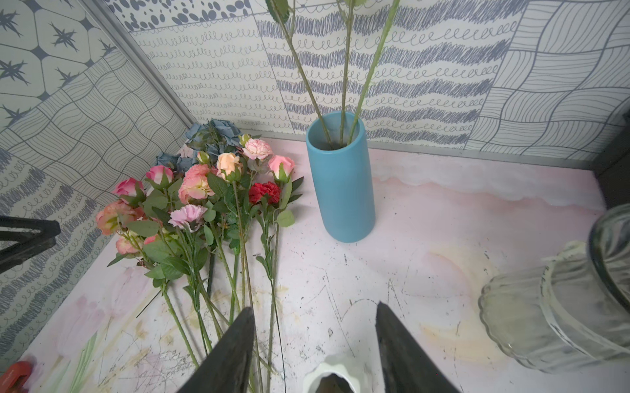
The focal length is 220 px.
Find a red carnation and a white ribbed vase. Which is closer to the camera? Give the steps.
Red carnation: pixel (264, 192), depth ~ 44.6 cm
White ribbed vase: pixel (337, 369), depth ~ 17.2 cm
Compare the depths: 17.2 < 44.6
Closer to the camera: white ribbed vase
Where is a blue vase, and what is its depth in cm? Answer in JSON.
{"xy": [340, 184], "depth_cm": 27.7}
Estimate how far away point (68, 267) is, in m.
0.531
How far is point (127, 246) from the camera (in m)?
0.464
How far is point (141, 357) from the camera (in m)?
0.386
